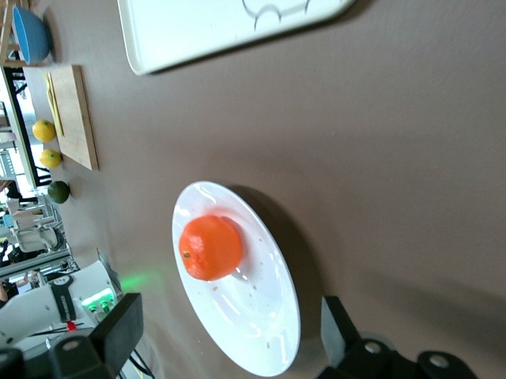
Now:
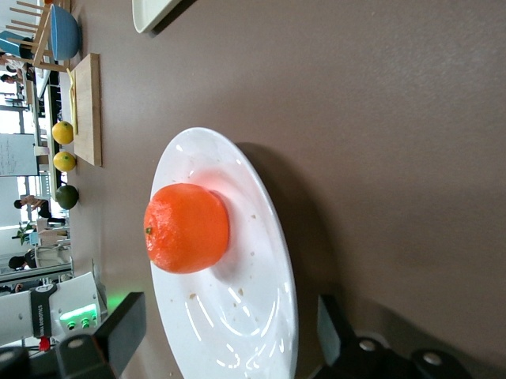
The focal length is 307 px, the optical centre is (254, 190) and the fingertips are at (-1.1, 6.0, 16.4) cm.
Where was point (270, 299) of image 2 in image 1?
[277, 293]
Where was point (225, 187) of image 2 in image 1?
[236, 218]
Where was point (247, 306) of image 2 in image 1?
[260, 297]
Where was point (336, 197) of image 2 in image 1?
[315, 232]
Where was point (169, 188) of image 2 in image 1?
[196, 223]
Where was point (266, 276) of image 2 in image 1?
[273, 279]
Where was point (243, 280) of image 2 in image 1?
[256, 280]
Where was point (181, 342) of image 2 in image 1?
[211, 321]
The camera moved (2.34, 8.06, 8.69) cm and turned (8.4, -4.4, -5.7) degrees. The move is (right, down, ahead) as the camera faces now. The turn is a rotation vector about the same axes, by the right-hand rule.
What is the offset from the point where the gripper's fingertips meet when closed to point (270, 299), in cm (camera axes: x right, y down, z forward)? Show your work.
Same point in image 1: (277, 293)
Lens distortion: small
With the camera's turn undone = (277, 293) rotated by (-8.4, 4.4, 5.7) degrees = (290, 350)
Parallax in y = 350 - 299 = 51 px
Pixels from centre = 350 - 190 = 160 px
Depth = (focal length · move down - pixels from centre · move ahead) / parallax = (307 · 8.06 - 160 · 8.69) / 51 = (2474.42 - 1390.4) / 51 = 1084.02 / 51 = 21.3 cm
Right of the camera = (x - centre x) · depth / focal length = (270 - 254) · 21.3 / 307 = 1.1 cm
Down from the camera = (y - centre y) · depth / focal length = (299 - 190) · 21.3 / 307 = 7.6 cm
Offset = (right, down, depth) - fingertips = (1.1, 7.6, 21.3) - (-1.1, 6.0, 16.4) = (2.2, 1.6, 4.9) cm
Between the fingers? no
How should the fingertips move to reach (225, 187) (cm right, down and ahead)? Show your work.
Same point in image 1: (236, 218)
Lens distortion: small
With the camera's turn undone = (236, 218) rotated by (-8.4, 4.4, 5.7) degrees = (254, 263)
Parallax in y = 263 - 187 = 76 px
Pixels from centre = 263 - 190 = 73 px
Depth = (focal length · move down - pixels from centre · move ahead) / parallax = (307 · 8.06 - 73 · 8.69) / 76 = (2474.42 - 634.37) / 76 = 1840.05 / 76 = 24.2 cm
Right of the camera = (x - centre x) · depth / focal length = (225 - 254) · 24.2 / 307 = -2.3 cm
Down from the camera = (y - centre y) · depth / focal length = (187 - 190) · 24.2 / 307 = -0.2 cm
Offset = (right, down, depth) - fingertips = (-2.3, -0.2, 24.2) - (-1.1, 6.0, 16.4) = (-1.2, -6.2, 7.8) cm
Between the fingers? no
